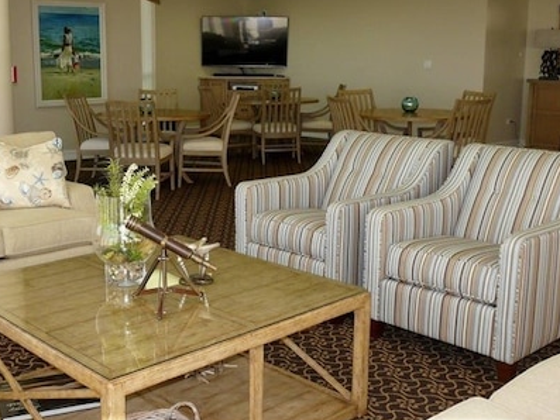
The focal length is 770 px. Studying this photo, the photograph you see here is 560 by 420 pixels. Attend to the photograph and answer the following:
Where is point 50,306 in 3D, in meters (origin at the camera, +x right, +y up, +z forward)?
(-0.82, -0.34, 2.69)

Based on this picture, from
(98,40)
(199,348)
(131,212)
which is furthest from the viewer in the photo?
(98,40)

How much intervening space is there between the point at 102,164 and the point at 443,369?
586cm

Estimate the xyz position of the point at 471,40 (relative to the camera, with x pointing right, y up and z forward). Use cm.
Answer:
(250, 222, 1019)

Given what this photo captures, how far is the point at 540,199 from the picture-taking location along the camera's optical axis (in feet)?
12.3

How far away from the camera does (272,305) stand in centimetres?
275

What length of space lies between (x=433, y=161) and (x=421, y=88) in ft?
22.5

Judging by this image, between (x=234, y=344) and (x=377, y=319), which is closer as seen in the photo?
(x=234, y=344)

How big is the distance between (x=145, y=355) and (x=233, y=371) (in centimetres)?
105

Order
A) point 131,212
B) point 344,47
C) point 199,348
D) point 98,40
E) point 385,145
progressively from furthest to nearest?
point 344,47, point 98,40, point 385,145, point 131,212, point 199,348

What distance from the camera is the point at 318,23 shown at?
11.8 m

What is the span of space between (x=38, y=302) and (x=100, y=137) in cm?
559

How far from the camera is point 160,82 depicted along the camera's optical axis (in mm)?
11577

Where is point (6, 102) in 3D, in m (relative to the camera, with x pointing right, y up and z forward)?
(-2.05, 0.81, 5.62)

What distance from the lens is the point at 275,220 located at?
4.16m

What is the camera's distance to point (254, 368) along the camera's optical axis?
2594mm

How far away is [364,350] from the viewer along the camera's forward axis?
2.93 m

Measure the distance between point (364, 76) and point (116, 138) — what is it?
5.04 m

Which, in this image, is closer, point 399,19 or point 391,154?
point 391,154

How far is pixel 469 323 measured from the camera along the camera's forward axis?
11.1 feet

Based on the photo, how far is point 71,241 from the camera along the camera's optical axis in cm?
416

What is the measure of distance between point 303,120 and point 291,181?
6.57m

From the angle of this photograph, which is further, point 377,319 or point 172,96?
point 172,96
